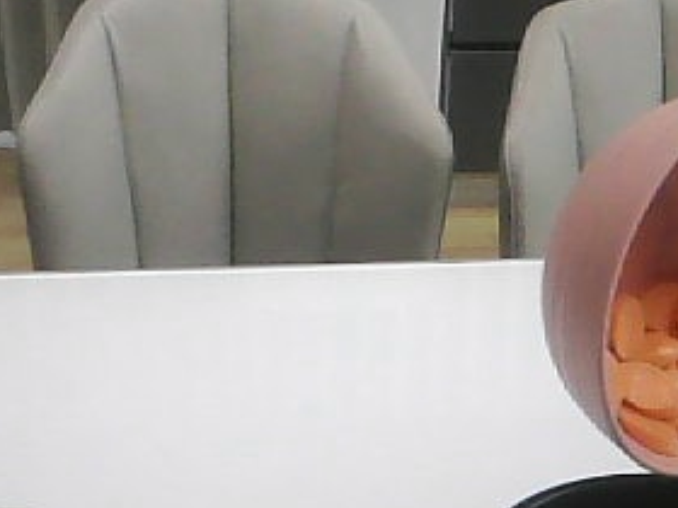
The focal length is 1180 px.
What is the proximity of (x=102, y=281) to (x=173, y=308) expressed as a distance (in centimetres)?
7.8

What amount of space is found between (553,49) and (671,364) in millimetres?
1020

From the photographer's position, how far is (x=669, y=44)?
1421 mm

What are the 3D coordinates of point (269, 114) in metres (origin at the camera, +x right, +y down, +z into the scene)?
(-0.077, -0.157, 1.365)

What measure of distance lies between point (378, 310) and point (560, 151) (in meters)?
0.538

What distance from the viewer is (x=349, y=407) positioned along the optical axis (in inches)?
28.86

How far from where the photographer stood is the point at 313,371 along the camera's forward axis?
0.780 meters

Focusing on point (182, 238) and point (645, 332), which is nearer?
point (645, 332)

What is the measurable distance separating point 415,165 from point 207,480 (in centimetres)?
71.3

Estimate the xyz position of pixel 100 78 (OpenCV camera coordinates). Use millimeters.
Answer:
(-251, -184, 1293)

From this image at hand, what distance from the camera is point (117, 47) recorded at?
1314 millimetres

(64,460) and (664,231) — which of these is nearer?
(664,231)

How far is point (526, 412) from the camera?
2.390ft

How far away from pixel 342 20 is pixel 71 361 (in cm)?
69.2

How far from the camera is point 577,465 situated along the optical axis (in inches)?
26.32

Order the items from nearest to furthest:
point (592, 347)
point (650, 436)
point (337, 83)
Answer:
point (592, 347)
point (650, 436)
point (337, 83)

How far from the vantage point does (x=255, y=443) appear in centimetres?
69.0

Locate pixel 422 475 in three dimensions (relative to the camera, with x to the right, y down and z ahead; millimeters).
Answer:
(47, 124, 656)

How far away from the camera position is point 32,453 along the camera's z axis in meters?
0.676

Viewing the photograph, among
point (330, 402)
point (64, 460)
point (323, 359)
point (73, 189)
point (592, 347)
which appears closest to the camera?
point (592, 347)

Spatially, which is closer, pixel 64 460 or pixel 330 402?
pixel 64 460

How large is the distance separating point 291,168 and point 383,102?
0.132 metres

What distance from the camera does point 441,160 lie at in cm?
130.2
